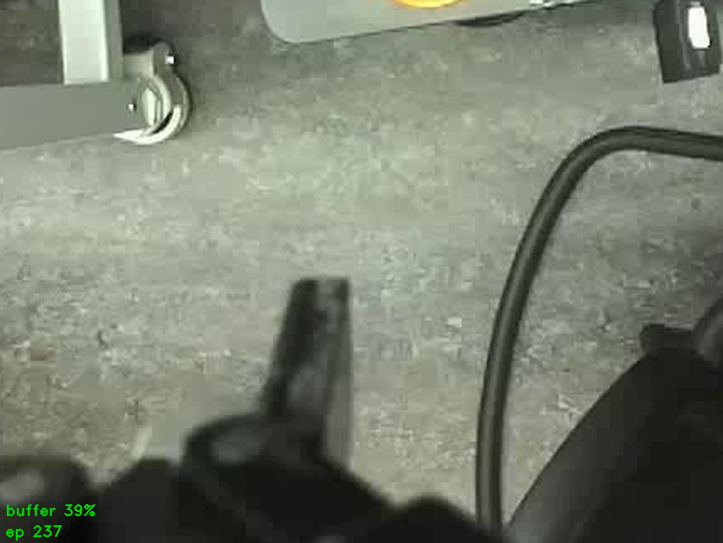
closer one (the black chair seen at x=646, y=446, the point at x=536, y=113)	black chair seen at x=646, y=446
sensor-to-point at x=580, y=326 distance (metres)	1.35
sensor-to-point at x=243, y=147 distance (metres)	1.41
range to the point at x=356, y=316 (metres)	1.41
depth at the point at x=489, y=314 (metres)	1.38
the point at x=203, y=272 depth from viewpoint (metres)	1.44
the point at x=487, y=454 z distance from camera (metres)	1.38
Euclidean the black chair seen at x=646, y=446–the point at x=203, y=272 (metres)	1.03
